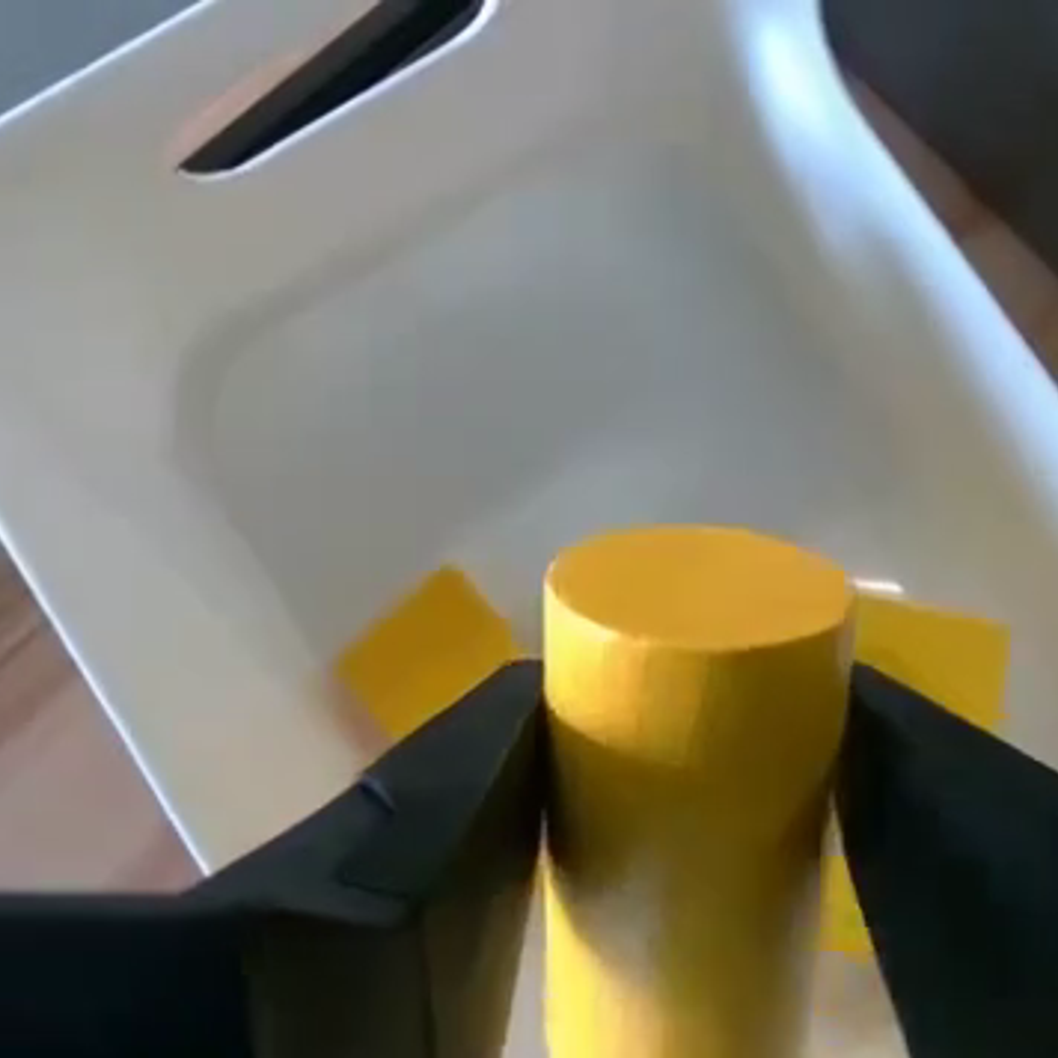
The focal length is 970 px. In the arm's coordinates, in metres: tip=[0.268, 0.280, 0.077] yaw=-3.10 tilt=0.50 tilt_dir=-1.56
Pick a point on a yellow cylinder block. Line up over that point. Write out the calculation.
Yellow cylinder block: at (696, 699)
Spot straight below the gripper: (702, 711)
Offset right in the image ≈ -0.004 m
Offset up in the image ≈ 0.001 m
Image right, in the arm's axes = (cos(yaw), sin(yaw)) = (cos(-3.10), sin(-3.10)) = (-0.999, -0.042)
Image up, in the arm's axes = (-sin(yaw), cos(yaw)) = (0.042, -0.999)
Move = offset right × image right + offset up × image up = -0.004 × (-0.999, -0.042) + 0.001 × (0.042, -0.999) = (0.004, -0.001) m
Target = tip + move = (0.268, 0.280) + (0.004, -0.001) = (0.272, 0.279) m
Distance to move = √(0.004² + (-0.001)²) = 0.004 m
Lined up before moving (within 0.02 m)? 0.004 < 0.02, so yes
